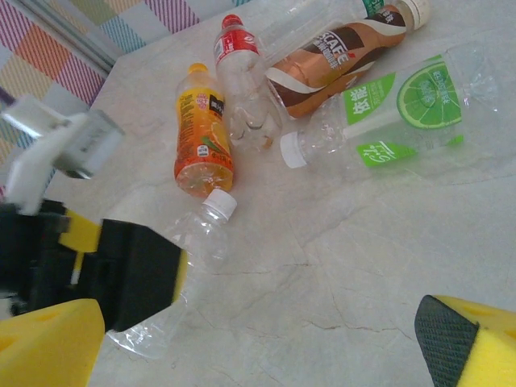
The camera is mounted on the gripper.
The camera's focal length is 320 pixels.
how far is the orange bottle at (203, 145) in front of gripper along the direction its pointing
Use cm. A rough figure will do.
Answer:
Along where the gripper points, the separation between its tips and the orange bottle at (203, 145) is 25 cm.
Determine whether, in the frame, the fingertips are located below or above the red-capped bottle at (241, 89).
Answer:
The fingertips appear below the red-capped bottle at (241, 89) in the frame.
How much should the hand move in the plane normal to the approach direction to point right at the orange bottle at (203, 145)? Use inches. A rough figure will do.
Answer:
In the gripper frame, pointing the fingers straight at the orange bottle at (203, 145) calls for a shift of 2 in left and 1 in down.
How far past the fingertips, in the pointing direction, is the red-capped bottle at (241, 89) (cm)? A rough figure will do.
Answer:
The forward distance from the fingertips along the gripper's axis to the red-capped bottle at (241, 89) is 29 cm.
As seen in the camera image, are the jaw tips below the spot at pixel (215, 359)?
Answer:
No.
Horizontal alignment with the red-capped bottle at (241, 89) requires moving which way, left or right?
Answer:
For alignment with the red-capped bottle at (241, 89), the direction of travel is left.
